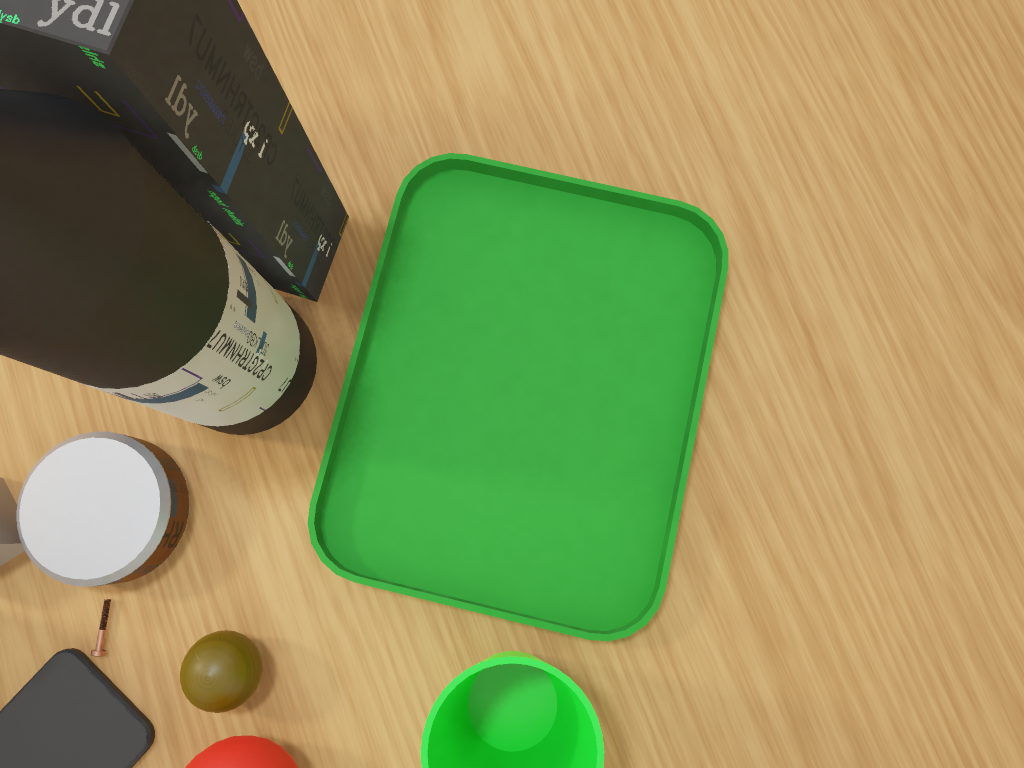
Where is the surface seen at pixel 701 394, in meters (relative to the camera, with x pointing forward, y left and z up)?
(0.470, -0.111, -0.006)

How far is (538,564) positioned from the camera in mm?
467

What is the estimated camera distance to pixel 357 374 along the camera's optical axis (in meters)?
0.485

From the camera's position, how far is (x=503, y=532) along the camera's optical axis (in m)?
0.470

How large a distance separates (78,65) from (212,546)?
0.964ft

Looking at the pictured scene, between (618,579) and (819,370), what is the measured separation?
0.579 feet

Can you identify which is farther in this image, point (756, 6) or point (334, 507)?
point (756, 6)

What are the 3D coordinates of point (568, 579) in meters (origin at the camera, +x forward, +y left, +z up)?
(0.465, -0.033, -0.113)

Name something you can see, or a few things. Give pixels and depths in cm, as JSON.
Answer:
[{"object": "can", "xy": [102, 509], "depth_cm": 44.2}, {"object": "bolt", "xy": [102, 630], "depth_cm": 45.8}]

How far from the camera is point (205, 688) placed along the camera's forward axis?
418 millimetres

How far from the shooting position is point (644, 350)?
49.0 cm

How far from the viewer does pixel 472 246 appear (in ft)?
1.650

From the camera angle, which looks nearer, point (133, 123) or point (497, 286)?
point (133, 123)

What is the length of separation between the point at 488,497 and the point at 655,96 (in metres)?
0.280

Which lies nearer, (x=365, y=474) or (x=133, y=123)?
(x=133, y=123)

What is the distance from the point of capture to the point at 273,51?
0.531 meters

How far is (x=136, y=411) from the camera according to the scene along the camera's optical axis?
0.487 metres

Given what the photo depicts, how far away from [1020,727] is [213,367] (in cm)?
47.3
